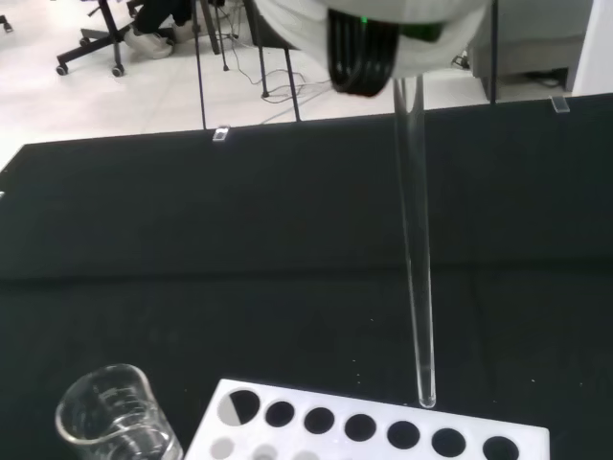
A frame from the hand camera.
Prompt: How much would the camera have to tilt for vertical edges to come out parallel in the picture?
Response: 39°

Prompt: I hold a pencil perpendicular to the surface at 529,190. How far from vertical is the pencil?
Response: 0°

